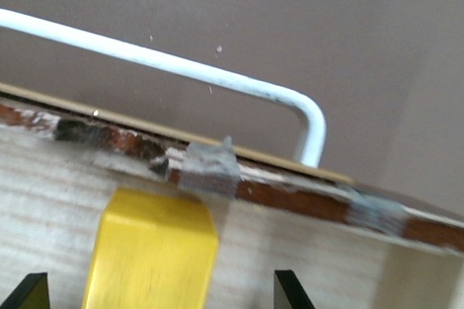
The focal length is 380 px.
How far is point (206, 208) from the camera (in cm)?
18.6
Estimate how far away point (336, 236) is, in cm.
20.1
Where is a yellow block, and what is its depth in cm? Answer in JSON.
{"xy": [155, 253], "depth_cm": 15.0}
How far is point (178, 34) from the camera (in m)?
0.300
